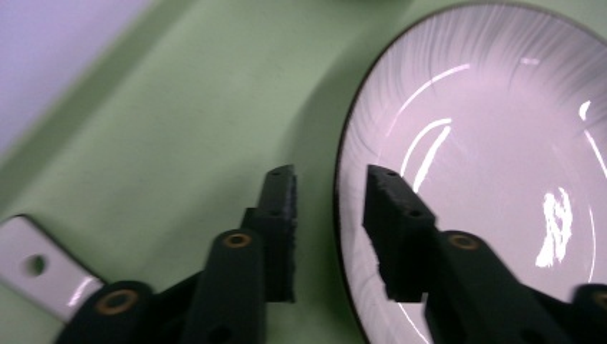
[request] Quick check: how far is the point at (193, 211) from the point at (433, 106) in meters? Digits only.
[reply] 0.12
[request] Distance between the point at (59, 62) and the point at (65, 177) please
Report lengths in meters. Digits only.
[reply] 0.05
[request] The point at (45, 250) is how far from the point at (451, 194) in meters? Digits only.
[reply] 0.17
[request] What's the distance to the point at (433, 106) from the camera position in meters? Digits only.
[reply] 0.15
